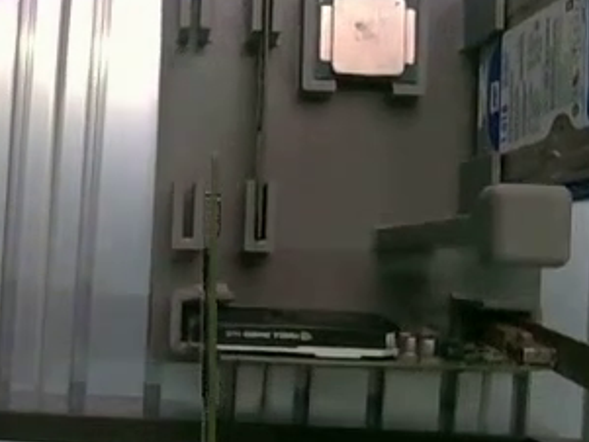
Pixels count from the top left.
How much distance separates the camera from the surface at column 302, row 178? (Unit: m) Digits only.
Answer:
0.41
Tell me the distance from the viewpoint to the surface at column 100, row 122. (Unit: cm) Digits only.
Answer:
40
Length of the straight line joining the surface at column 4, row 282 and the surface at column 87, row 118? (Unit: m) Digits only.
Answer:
0.10
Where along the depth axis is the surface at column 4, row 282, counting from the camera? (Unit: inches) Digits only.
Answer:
15
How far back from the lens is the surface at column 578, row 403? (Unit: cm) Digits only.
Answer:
44
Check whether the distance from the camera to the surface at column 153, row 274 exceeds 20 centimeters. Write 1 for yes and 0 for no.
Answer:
1
